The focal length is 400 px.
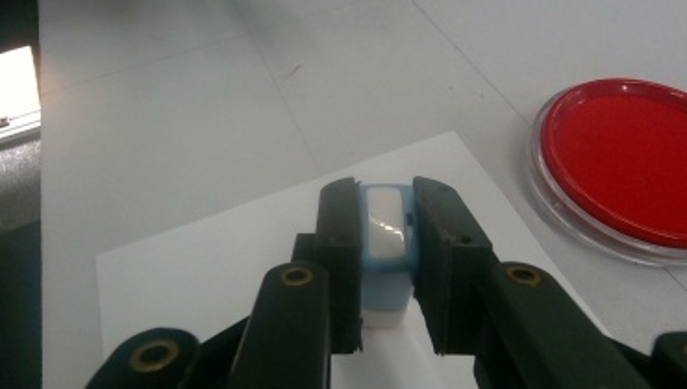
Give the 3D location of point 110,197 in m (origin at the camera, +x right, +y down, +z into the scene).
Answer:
(-0.094, 0.001, 0.163)

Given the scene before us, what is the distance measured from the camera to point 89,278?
14.4cm

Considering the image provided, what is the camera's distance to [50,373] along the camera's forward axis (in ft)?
0.416

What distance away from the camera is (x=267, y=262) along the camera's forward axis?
5.68 inches

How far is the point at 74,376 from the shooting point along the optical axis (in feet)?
0.415

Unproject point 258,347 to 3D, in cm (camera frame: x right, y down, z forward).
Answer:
(-1.1, 2.1, 5.4)

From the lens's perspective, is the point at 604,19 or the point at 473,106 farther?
the point at 604,19

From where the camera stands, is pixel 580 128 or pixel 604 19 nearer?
pixel 580 128

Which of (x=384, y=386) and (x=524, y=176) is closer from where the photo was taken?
(x=384, y=386)

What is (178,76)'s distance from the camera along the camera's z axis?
0.656 ft

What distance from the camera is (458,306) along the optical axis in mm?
74

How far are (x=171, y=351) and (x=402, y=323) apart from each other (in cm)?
8.7

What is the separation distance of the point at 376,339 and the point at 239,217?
0.068 meters

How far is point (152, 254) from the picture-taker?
148mm

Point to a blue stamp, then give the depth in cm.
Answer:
(384, 234), 8.9 cm

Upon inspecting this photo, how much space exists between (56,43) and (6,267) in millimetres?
127

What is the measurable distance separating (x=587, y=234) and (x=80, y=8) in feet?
0.945

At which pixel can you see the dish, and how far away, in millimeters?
(647, 158), 146 millimeters

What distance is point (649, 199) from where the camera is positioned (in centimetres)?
13.6
